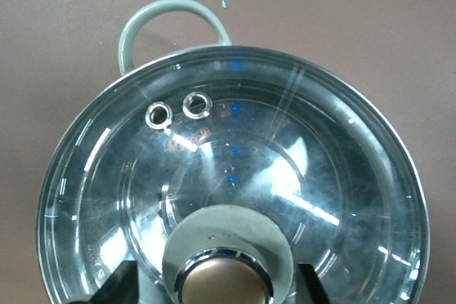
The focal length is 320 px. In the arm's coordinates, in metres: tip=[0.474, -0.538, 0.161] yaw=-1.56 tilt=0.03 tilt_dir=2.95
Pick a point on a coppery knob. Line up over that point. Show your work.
Coppery knob: pixel (222, 292)
Spot straight below the gripper: (217, 284)
Gap right in the image ≈ 0.005 m
Gap up in the image ≈ 0.013 m, after correcting for the viewing angle (in raw pixels, the point is below the landing spot)
Image right, in the arm's axes = (cos(yaw), sin(yaw)) = (cos(-1.56), sin(-1.56)) = (0.011, -1.000)
Image up, in the arm's axes = (-sin(yaw), cos(yaw)) = (1.000, 0.011)
Move = gap right × image right + gap up × image up = 0.005 × (0.011, -1.000) + 0.013 × (1.000, 0.011) = (0.013, -0.005) m
New position = tip + move = (0.474, -0.538) + (0.013, -0.005) = (0.487, -0.543) m
Length of the move = √(0.013² + (-0.005)²) = 0.014 m
Lined up before the move (within 0.02 m)? 0.014 < 0.02, so yes
